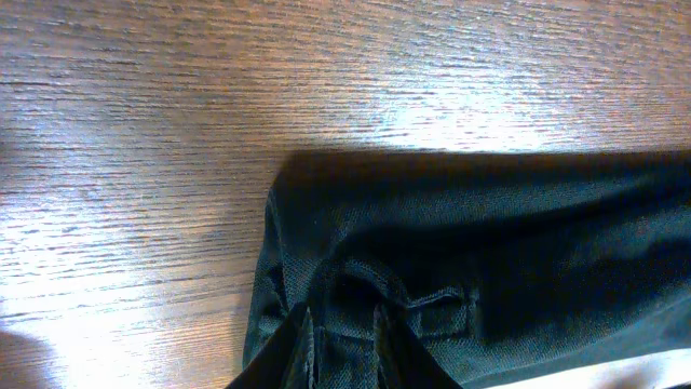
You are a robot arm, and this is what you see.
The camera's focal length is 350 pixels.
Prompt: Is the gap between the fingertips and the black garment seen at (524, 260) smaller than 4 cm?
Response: No

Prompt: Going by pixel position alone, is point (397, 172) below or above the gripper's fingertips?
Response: Above

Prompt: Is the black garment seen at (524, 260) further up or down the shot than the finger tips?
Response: Up

